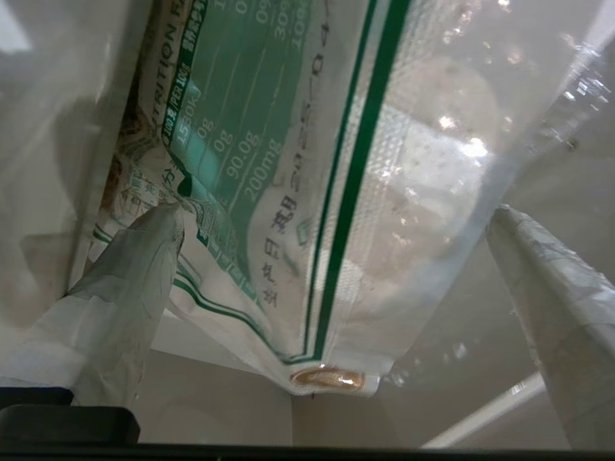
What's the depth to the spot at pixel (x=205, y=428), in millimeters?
411 millimeters
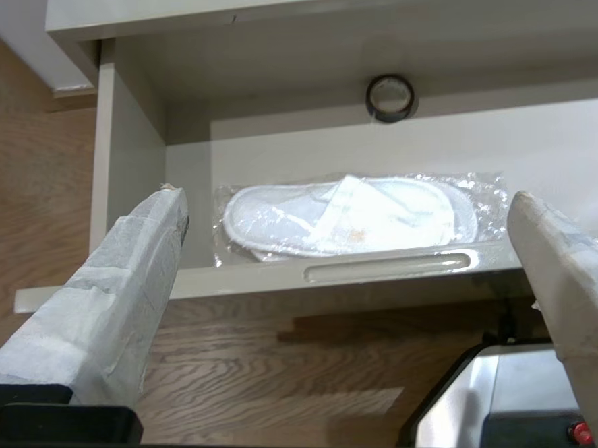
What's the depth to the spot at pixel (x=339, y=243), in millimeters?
491 millimeters
